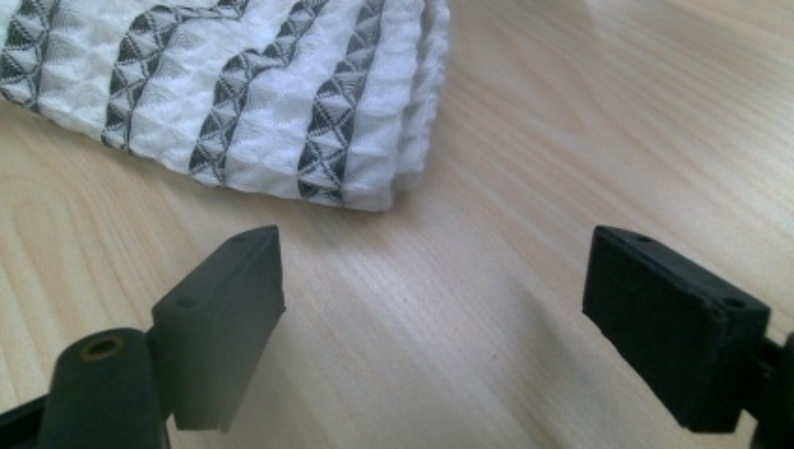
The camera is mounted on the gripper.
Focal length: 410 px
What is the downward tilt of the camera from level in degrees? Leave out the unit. 61
